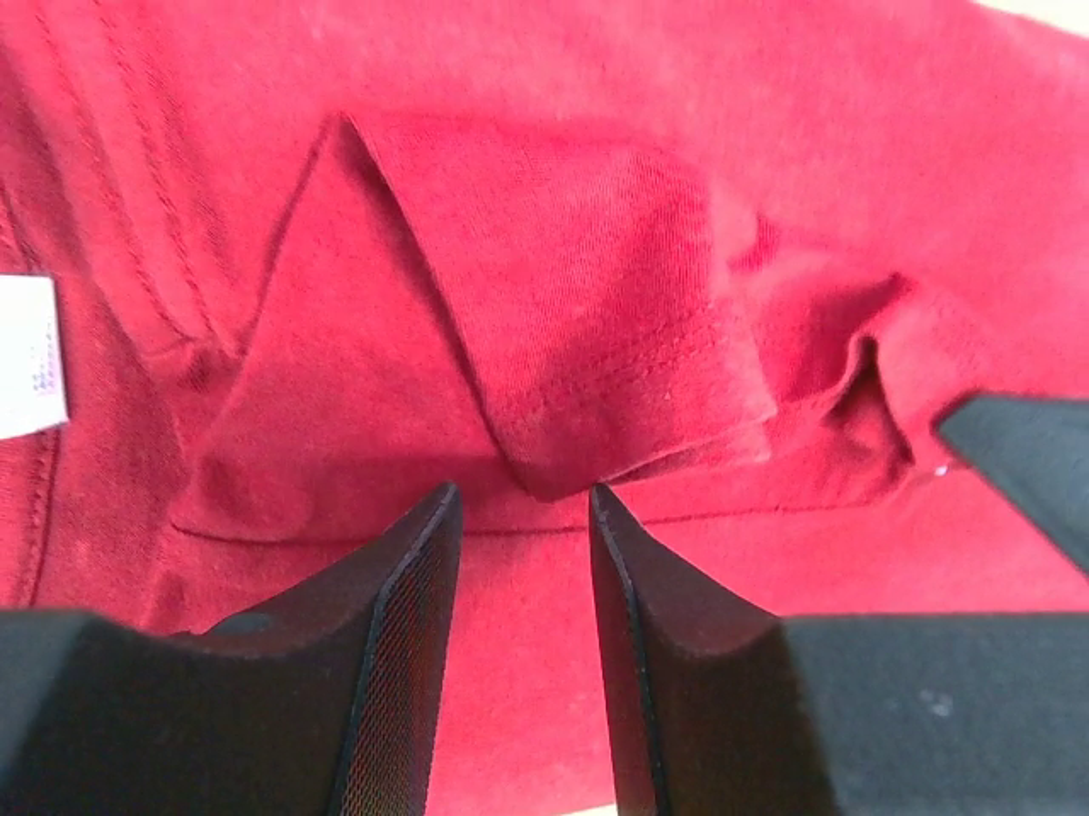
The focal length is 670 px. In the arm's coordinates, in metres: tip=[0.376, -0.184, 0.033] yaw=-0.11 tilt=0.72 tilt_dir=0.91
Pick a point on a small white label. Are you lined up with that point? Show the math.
Small white label: pixel (31, 374)
Spot straight below the gripper: (506, 487)
Offset right in the picture ≈ -0.084 m
Offset up in the picture ≈ 0.036 m
Picture right, in the arm's axes = (cos(yaw), sin(yaw)) = (cos(-0.11), sin(-0.11)) = (0.994, -0.110)
Picture up, in the arm's axes = (-sin(yaw), cos(yaw)) = (0.110, 0.994)
Move = offset right * picture right + offset up * picture up = -0.084 * (0.994, -0.110) + 0.036 * (0.110, 0.994) = (-0.080, 0.045) m
New position = tip + move = (0.376, -0.184) + (-0.080, 0.045) = (0.296, -0.139) m
Distance to move = sqrt((-0.080)^2 + 0.045^2) = 0.092 m
Lined up (within 0.02 m)? 0.092 >= 0.02, so no
